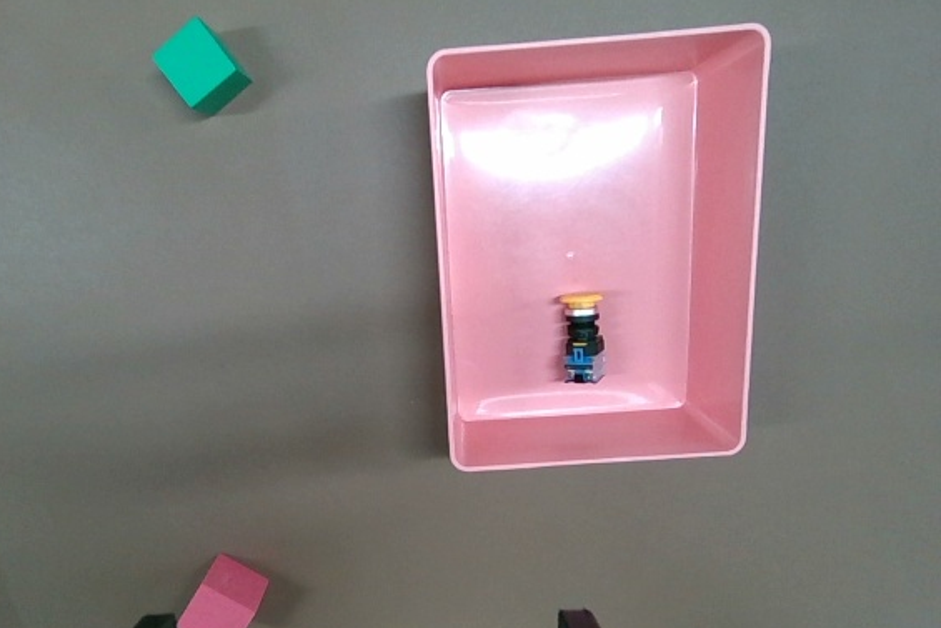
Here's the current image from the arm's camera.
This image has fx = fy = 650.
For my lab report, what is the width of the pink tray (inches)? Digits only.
10.1

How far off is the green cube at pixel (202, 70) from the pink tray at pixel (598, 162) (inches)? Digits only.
13.4

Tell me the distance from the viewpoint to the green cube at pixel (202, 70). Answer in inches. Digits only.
20.1

